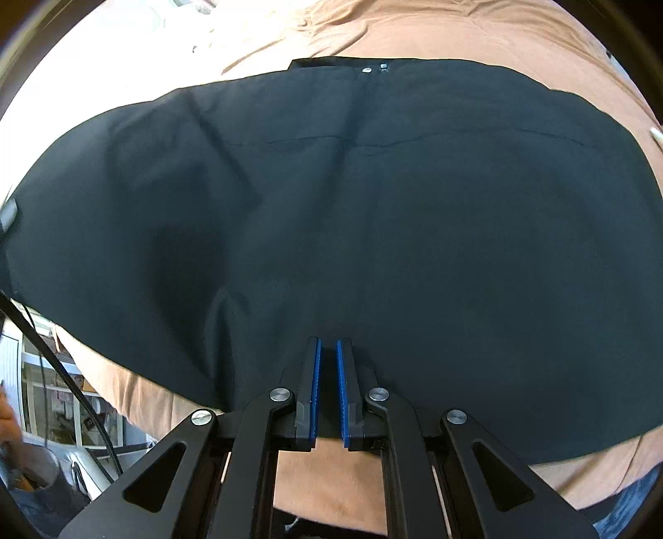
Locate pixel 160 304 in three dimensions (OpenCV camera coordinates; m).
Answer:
(-0.107, 0.017, 0.143)

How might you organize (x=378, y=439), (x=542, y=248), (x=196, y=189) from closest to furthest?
(x=378, y=439) < (x=542, y=248) < (x=196, y=189)

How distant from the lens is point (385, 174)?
16.5 centimetres

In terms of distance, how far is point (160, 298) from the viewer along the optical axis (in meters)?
0.144

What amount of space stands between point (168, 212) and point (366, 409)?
0.180 m

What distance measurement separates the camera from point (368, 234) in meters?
0.153

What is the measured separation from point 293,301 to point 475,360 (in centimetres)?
10.8

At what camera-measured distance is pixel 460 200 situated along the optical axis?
145 mm

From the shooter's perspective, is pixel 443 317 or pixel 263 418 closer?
pixel 263 418

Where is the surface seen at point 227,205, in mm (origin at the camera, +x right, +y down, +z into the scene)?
(-70, -52, 170)

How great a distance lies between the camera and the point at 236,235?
164 millimetres

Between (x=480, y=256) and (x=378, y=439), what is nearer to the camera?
(x=378, y=439)

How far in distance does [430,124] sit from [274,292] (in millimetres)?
174

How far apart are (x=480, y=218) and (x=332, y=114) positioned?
5.58 inches

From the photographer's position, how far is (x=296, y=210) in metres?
0.163

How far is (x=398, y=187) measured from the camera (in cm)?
15.9

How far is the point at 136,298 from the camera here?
14.1 cm

